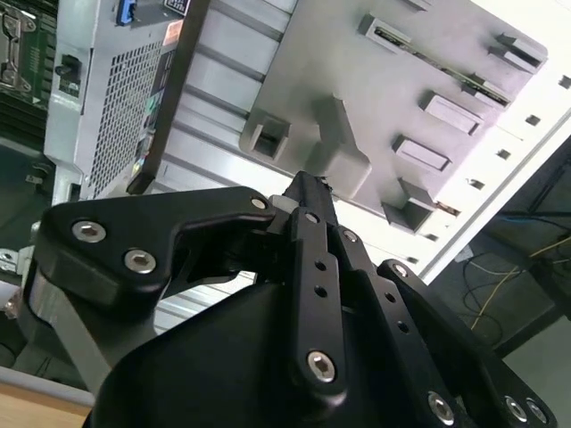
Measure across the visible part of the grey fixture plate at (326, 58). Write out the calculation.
True size ≈ 21.3 cm
Edge pixels: (282, 42), (483, 134)
Apparent size = sqrt((483 - 282)^2 + (134 - 42)^2) = 221 px
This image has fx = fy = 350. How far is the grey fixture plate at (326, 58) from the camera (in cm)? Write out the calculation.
Depth = focal length * true size / apparent size = 350 * 21.3 / 221 = 33.7 cm
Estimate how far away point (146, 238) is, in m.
0.08
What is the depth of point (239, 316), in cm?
7.5
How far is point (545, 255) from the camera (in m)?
1.39
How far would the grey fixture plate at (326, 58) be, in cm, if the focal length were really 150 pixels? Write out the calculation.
Depth = focal length * true size / apparent size = 150 * 21.3 / 221 = 14.5 cm
